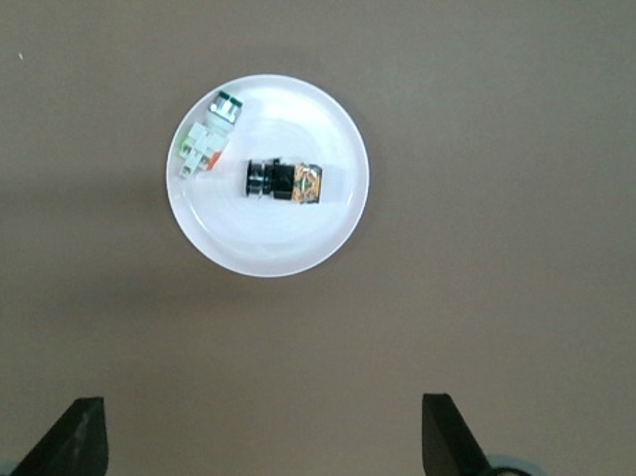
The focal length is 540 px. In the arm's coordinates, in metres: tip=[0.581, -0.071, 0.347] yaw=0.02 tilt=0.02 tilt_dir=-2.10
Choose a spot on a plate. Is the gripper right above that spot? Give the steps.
Plate: pixel (263, 236)
Spot straight below the gripper: (287, 225)
Error right in the picture ≈ -0.023 m
Error up in the picture ≈ -0.011 m
Picture right, in the arm's axes = (cos(yaw), sin(yaw)) = (cos(0.02), sin(0.02)) = (1.000, 0.020)
Picture up, in the arm's axes = (-sin(yaw), cos(yaw)) = (-0.020, 1.000)
Move = error right × picture right + error up × picture up = -0.023 × (1.000, 0.020) + (-0.011) × (-0.020, 1.000) = (-0.023, -0.011) m
Goal = tip + move = (0.581, -0.071) + (-0.023, -0.011) = (0.558, -0.082) m
Length of the move = √((-0.023)² + (-0.011)²) = 0.025 m
Lined up (within 0.02 m)? 0.025 ≥ 0.02, so no
